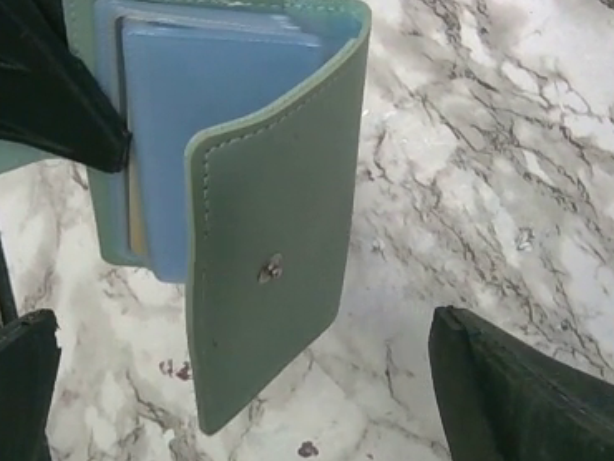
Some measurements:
Operator: Check whether the distance from the camera to the spot at pixel column 591, row 218 is below 70 cm.
A: No
B: Yes
Robot: B
Operator: Estimate the camera's range to the holder seen at column 234, row 153.
A: 12.7 cm
B: 52.6 cm
C: 25.8 cm
D: 107.3 cm
Robot: A
Operator: How far does the camera sit from the spot at pixel column 394, row 169?
A: 56.5 cm
B: 33.9 cm
Robot: B
Operator: At what distance from the camera does the spot at pixel column 221, row 29 appear?
A: 8.4 cm
B: 16.7 cm
Robot: B
Operator: farther from camera: the spot at pixel column 243, row 73 than the spot at pixel column 140, row 418?
A: Yes
B: No
Robot: B
Operator: How far is the spot at pixel column 402, row 70 from where the picture was taken?
A: 75.5 cm
B: 35.6 cm
Robot: B
